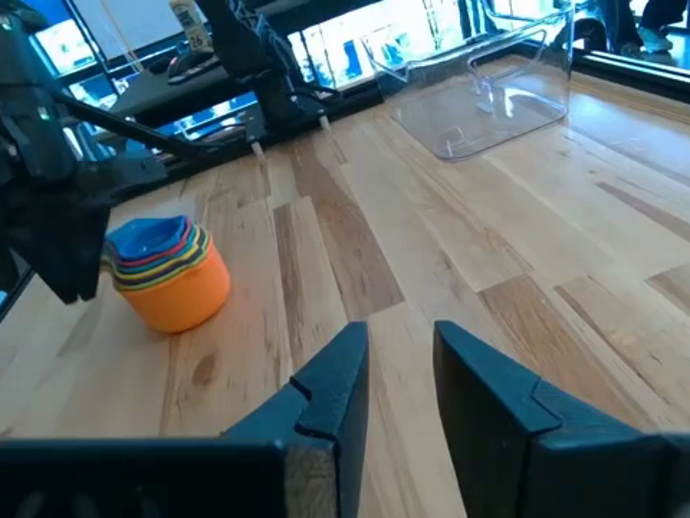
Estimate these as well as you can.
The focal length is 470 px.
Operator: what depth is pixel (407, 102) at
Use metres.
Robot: 0.525 m
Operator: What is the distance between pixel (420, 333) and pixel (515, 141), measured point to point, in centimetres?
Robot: 26.9 cm
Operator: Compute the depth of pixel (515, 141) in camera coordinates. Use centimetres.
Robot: 46.8 cm
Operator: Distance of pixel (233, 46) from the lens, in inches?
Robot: 24.5 in
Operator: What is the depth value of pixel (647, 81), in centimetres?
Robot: 47.0 cm
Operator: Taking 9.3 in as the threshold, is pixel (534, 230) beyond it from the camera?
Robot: yes
